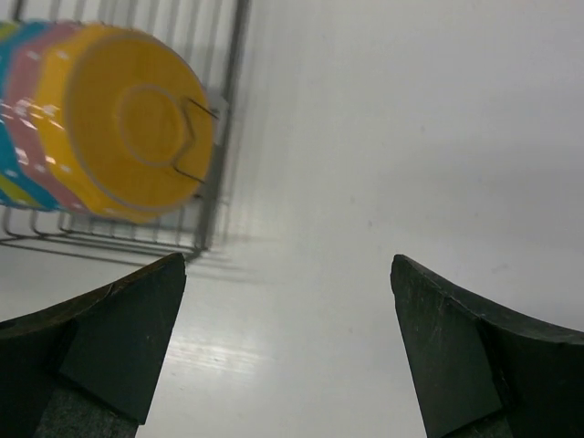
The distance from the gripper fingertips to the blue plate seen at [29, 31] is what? ~33.8 centimetres.
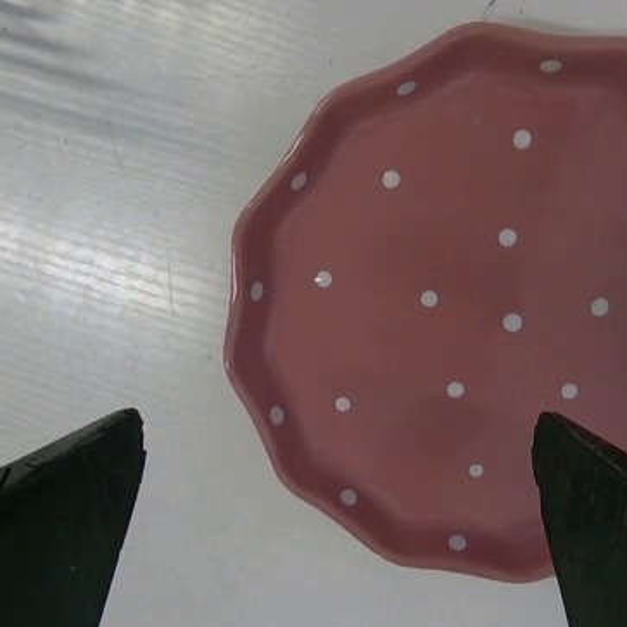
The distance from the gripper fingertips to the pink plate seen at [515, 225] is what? ~12.2 centimetres.
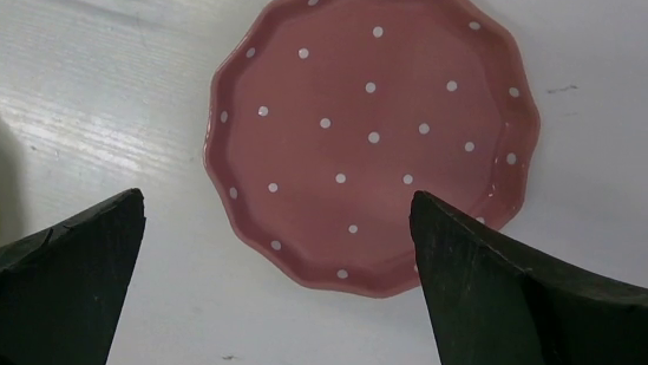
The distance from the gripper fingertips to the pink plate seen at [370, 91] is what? ~15.3 centimetres.
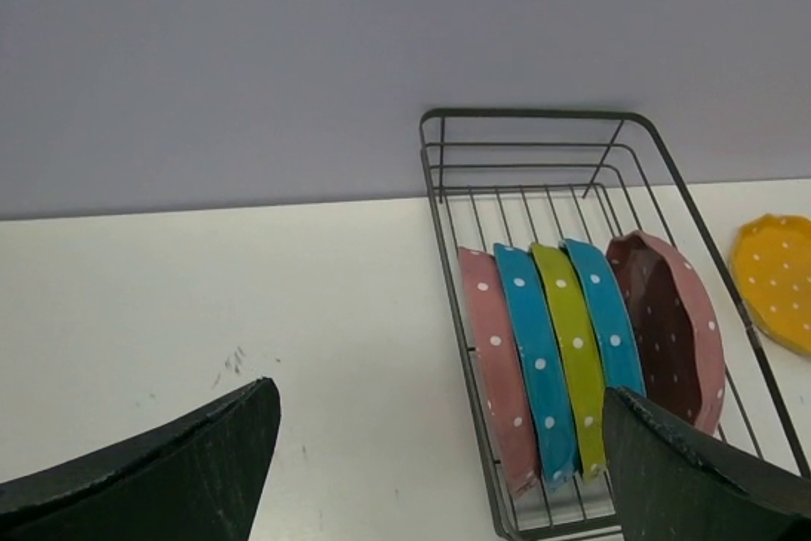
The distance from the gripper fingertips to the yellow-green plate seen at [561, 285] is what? ~25.8 centimetres.
